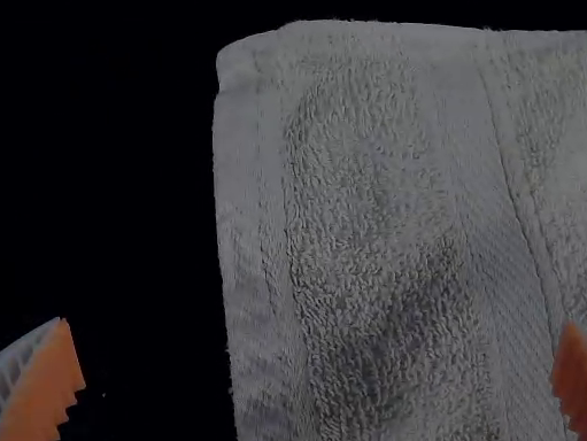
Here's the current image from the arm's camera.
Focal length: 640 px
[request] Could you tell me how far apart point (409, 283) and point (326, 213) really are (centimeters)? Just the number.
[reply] 2.8
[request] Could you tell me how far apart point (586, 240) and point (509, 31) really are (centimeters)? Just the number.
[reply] 7.3
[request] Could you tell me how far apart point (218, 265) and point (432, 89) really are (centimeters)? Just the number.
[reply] 8.0
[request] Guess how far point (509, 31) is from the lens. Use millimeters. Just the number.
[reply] 189
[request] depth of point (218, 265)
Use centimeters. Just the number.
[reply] 16.0
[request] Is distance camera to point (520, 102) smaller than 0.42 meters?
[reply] Yep.
